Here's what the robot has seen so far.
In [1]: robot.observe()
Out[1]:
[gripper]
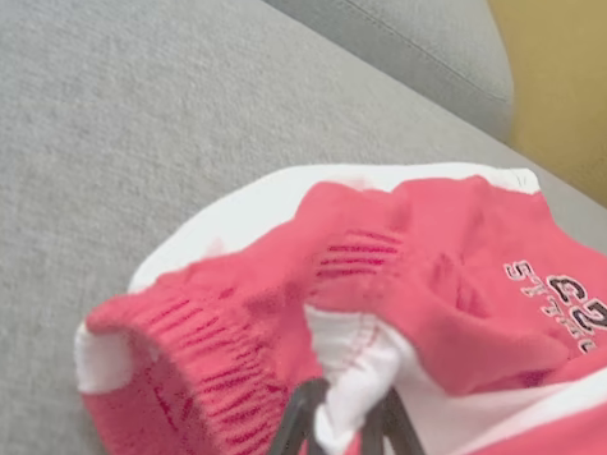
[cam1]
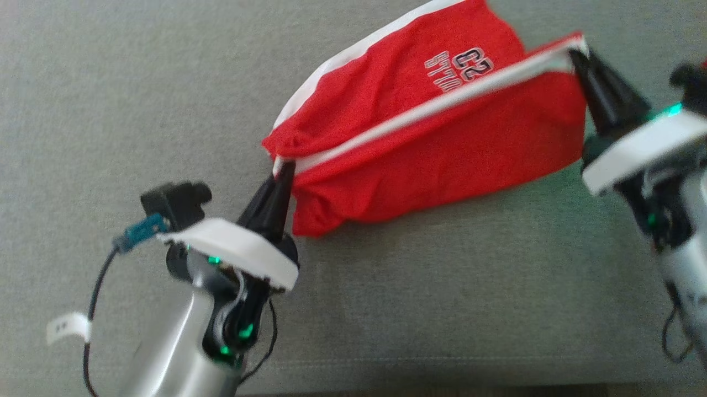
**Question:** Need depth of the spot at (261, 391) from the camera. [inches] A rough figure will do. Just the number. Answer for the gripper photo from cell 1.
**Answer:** 5

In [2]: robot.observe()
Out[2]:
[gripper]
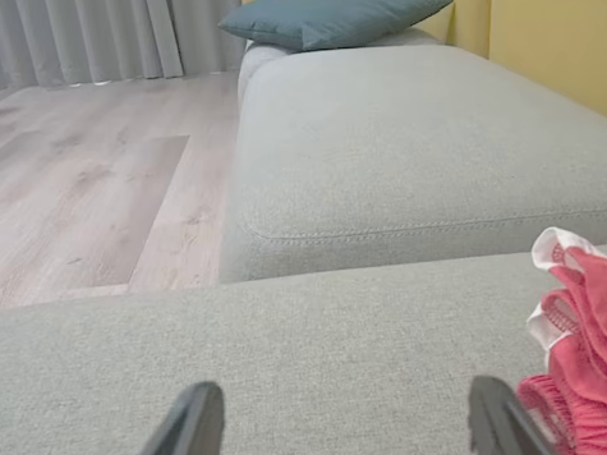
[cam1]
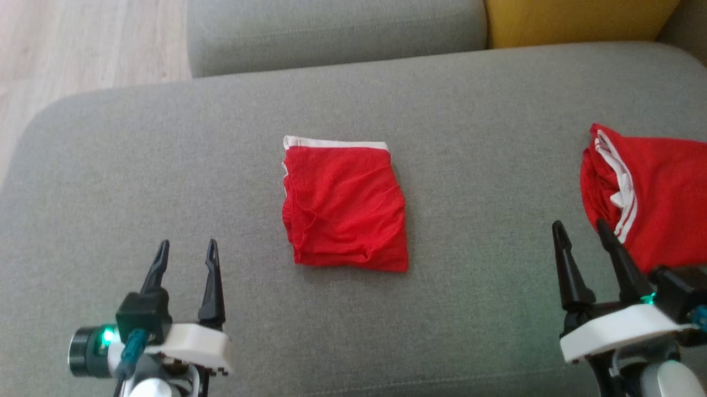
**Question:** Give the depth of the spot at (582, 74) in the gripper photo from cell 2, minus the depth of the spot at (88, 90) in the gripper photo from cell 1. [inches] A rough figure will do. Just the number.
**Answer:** 35

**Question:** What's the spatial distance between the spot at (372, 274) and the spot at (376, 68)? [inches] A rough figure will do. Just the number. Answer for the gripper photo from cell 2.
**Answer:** 35

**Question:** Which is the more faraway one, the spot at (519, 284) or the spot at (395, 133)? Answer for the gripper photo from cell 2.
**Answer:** spot at (395, 133)

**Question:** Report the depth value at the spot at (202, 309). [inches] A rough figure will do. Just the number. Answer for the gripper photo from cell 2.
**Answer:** 17

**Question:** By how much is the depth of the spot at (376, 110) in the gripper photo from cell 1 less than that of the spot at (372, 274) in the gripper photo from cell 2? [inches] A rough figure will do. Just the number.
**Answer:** 5

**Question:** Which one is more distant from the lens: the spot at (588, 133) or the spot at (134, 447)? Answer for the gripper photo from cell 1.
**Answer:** spot at (588, 133)

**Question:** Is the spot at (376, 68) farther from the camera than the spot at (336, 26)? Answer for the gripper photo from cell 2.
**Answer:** No.

